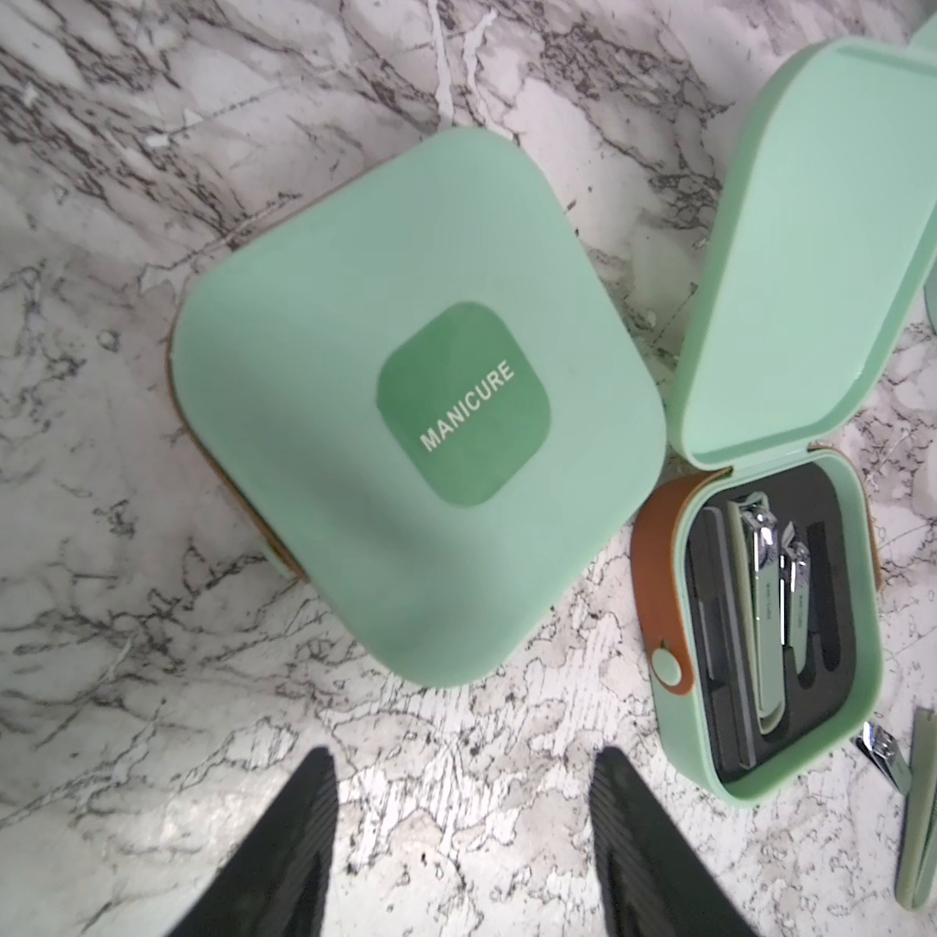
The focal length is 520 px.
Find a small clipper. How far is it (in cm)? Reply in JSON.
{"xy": [794, 548], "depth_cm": 19.4}
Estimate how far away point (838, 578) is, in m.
0.207
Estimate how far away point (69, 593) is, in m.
0.114
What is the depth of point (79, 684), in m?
0.114
